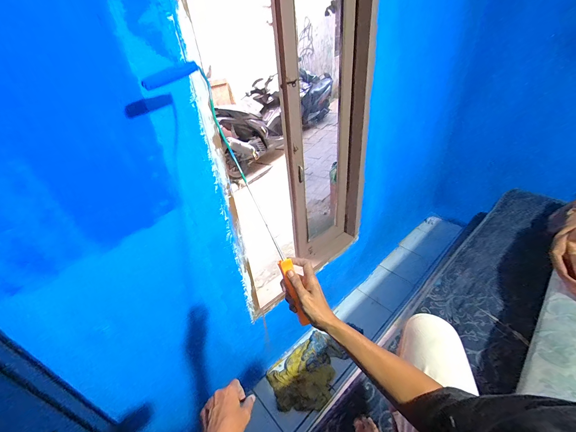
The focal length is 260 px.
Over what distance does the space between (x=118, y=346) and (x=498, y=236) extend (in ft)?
4.57

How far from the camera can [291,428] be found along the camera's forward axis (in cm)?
116.5

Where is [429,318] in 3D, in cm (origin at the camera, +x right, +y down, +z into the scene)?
(29.4, 21.3, 53.4)

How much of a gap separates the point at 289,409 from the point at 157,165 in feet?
4.03

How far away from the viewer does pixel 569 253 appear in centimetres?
83.4

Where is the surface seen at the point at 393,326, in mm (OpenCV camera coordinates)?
(431, 452, 1049)

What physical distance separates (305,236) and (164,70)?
948mm

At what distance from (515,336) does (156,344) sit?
1.19 meters

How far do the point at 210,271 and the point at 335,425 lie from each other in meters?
0.56

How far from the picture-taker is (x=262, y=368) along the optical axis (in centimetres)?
122.8

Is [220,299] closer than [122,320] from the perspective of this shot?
No

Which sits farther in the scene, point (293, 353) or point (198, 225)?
point (293, 353)

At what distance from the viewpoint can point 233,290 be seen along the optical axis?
0.97 m

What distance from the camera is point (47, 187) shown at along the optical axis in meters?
0.49

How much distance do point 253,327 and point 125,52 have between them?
105.5 centimetres

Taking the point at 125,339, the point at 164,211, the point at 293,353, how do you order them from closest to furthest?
the point at 164,211, the point at 125,339, the point at 293,353

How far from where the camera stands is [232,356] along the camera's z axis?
1.08 m

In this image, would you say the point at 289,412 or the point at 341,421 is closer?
the point at 341,421

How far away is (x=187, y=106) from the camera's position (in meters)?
0.61

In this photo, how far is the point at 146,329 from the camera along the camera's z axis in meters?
0.78

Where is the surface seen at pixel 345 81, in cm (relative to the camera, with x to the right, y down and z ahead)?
(23.3, -54.9, 104.5)

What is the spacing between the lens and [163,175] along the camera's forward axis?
628 millimetres

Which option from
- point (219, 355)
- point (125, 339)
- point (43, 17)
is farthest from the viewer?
point (219, 355)
